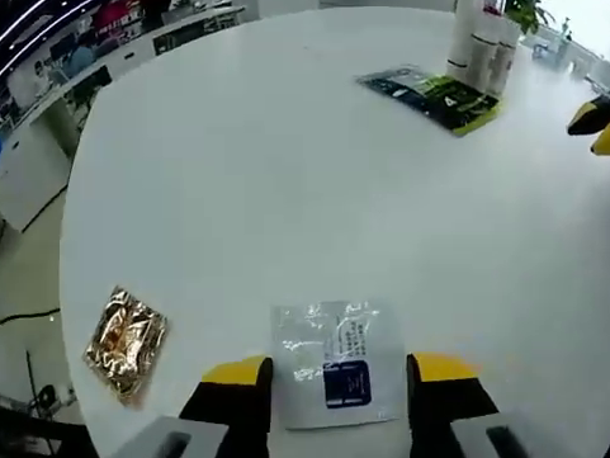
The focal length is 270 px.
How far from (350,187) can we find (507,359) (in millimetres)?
151

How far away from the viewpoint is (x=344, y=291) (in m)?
0.140

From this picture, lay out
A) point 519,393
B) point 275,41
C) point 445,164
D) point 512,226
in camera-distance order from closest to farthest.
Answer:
1. point 519,393
2. point 512,226
3. point 445,164
4. point 275,41

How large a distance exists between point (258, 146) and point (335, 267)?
0.135m

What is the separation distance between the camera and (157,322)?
0.139 m

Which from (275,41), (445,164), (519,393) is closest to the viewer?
(519,393)

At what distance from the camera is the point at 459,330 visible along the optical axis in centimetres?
11.7

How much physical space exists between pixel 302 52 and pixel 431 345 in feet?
1.517

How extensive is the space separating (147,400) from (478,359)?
0.184 m

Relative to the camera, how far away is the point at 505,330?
111 mm

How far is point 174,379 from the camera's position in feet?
0.388

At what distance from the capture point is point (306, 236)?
0.538 ft

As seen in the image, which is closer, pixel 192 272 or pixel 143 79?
pixel 192 272

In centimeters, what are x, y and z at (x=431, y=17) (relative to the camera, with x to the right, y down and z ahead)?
(47.8, -87.3, 74.1)

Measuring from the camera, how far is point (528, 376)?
91mm

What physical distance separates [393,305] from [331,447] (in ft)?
0.264

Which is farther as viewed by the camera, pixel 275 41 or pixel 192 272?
pixel 275 41

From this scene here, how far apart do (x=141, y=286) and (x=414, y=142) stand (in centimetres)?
24.1

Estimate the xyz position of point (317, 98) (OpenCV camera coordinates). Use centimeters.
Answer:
(1.1, -14.4, 27.1)

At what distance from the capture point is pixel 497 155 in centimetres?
19.5

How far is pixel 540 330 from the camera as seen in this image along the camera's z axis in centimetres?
10.4

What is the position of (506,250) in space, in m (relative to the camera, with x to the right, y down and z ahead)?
(0.132, 0.013, 0.140)

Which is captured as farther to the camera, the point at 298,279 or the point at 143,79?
the point at 143,79
